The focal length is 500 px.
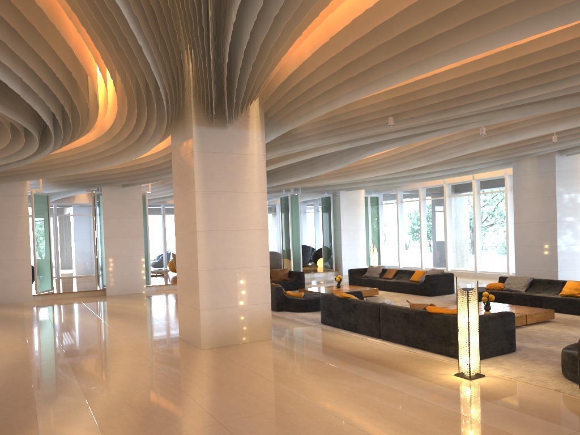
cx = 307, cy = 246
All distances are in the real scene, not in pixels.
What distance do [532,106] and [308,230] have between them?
832 inches

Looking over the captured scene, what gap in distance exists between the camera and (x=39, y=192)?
52.1ft

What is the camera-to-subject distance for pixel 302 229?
2851cm

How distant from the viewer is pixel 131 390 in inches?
233

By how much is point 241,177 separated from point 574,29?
16.5ft

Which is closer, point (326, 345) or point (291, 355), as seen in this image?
point (291, 355)

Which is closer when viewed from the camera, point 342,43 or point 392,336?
point 342,43

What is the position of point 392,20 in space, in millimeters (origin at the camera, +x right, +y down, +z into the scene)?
(872, -2313, 5131)

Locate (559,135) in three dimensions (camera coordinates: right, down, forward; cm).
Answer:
(541, -239, 1076)

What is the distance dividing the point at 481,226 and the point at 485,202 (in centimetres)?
88

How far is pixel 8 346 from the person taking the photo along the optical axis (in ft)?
28.7

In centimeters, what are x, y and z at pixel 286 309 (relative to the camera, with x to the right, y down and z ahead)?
(-48, 144, 1147)

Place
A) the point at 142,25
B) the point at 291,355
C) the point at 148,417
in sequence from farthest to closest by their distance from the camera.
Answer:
the point at 291,355 → the point at 148,417 → the point at 142,25

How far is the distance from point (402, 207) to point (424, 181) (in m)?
3.48

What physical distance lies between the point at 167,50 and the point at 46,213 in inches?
495

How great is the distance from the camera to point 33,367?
7.16 m

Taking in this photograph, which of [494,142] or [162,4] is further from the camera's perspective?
[494,142]

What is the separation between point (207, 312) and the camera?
26.2 feet

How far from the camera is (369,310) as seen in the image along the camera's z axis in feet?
27.5

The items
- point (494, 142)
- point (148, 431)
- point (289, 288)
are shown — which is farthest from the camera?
point (289, 288)

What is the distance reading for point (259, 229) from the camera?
843 centimetres

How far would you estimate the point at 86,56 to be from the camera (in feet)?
21.0

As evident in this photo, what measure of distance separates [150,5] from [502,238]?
49.6 ft
